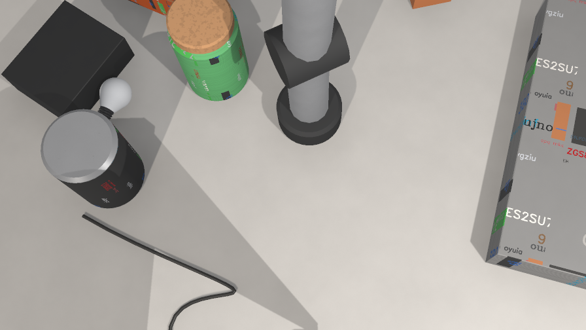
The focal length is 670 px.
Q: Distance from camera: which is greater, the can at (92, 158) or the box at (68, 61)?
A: The box
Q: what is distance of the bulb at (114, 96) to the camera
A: About 73.2cm
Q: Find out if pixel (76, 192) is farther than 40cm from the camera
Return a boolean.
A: True
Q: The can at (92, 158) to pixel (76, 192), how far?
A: About 5.9cm
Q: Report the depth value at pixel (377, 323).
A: About 68.1cm
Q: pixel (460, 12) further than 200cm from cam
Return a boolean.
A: False
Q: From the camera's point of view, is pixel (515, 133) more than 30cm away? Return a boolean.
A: True
